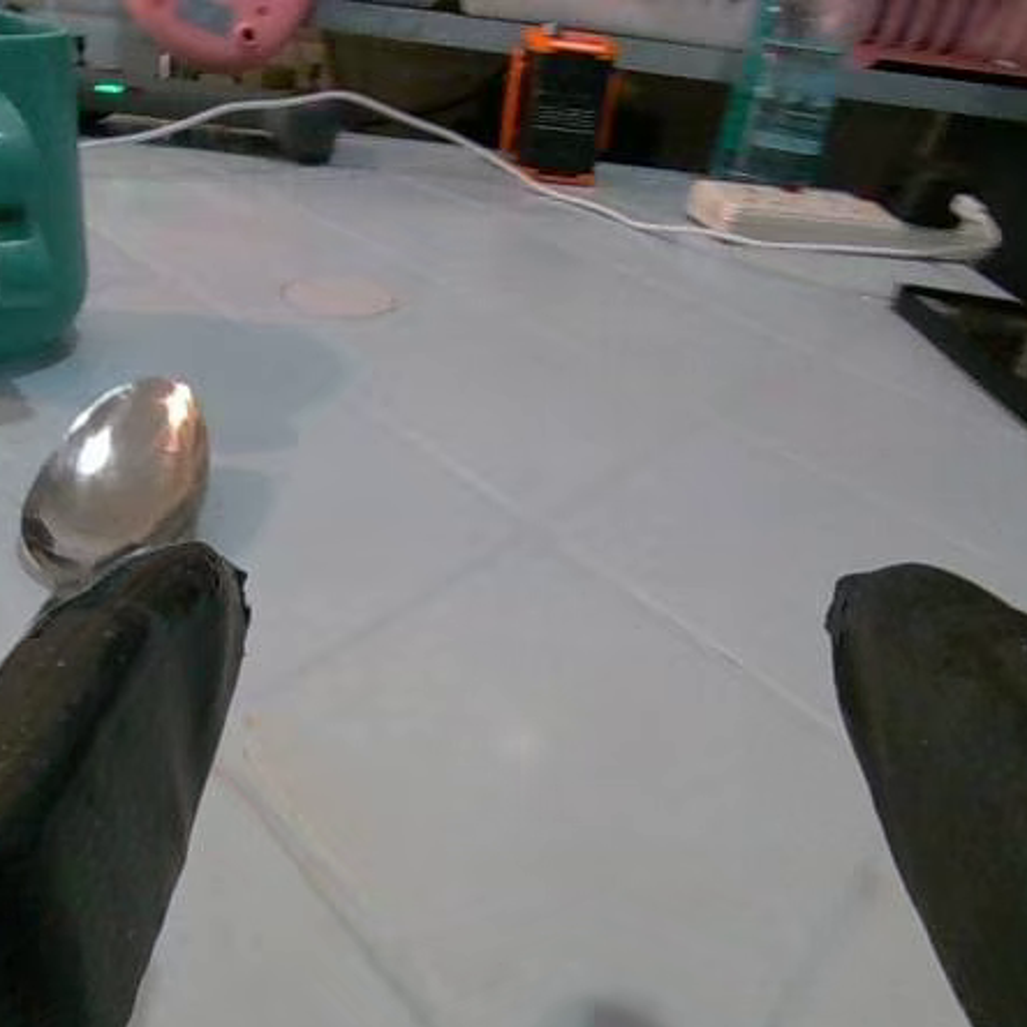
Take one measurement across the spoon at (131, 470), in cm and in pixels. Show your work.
Real span: about 4.7 cm
Edge pixels: (22, 523), (206, 435)
Span in the image = sqrt((206 - 22)^2 + (523 - 435)^2) = 204 px
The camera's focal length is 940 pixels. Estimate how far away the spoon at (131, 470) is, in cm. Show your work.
Distance = focal length * real span / span in the image = 940 * 4.7 / 204 = 21.7 cm
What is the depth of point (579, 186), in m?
0.610
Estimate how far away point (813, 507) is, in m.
0.287
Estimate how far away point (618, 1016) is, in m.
0.143
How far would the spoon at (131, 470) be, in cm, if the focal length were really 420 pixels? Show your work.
Distance = focal length * real span / span in the image = 420 * 4.7 / 204 = 9.7 cm
